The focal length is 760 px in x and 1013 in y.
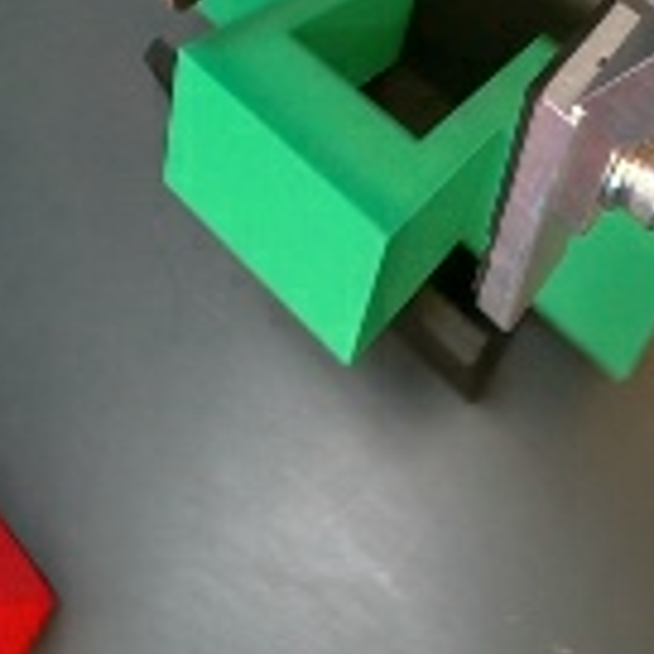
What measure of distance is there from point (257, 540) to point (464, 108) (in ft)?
0.395

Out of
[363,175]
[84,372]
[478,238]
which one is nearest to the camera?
[363,175]

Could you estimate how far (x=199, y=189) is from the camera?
0.184m

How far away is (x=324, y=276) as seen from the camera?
6.63 inches

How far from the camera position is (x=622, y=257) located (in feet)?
0.604

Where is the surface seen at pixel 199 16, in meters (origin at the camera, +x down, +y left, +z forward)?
(-0.089, 0.049, 0.280)

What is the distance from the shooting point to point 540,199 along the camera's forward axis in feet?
0.385

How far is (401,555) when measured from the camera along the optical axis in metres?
0.234

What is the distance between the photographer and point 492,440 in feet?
0.770

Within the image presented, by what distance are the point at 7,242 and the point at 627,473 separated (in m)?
0.221

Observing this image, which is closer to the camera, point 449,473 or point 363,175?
point 363,175

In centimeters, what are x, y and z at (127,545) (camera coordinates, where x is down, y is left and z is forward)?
(5.4, 6.6, 24.9)

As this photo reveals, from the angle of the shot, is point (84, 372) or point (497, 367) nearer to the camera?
point (497, 367)

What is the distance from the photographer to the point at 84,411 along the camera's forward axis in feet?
0.852

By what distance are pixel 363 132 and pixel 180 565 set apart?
129mm

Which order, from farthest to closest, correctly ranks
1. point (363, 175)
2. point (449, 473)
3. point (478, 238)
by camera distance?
point (449, 473) → point (478, 238) → point (363, 175)

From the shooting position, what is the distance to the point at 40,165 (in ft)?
0.919

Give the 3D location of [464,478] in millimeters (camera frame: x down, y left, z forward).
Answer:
(34, -41, 234)

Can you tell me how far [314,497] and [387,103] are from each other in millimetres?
101

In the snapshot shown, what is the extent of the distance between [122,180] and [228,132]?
4.56 inches

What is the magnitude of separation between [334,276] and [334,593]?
9.8 cm

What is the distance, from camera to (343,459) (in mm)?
242

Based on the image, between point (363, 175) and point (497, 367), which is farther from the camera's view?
point (497, 367)
